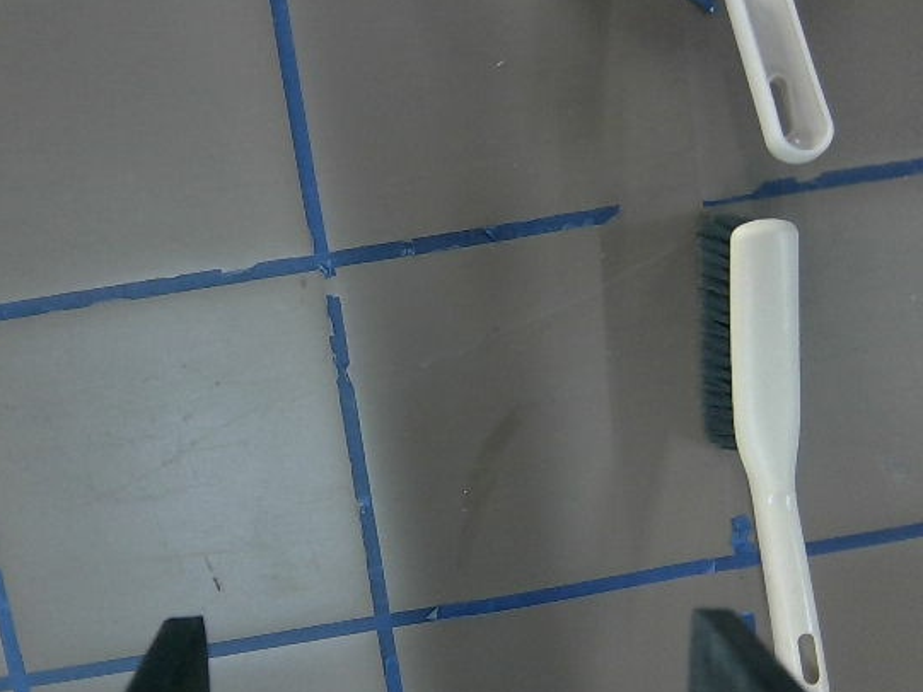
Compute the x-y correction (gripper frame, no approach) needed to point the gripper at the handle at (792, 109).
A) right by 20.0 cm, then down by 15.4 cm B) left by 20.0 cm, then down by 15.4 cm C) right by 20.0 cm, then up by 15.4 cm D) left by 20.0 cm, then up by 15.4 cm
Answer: C
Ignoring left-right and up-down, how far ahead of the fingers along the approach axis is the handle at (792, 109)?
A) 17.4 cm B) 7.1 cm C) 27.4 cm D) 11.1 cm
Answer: C
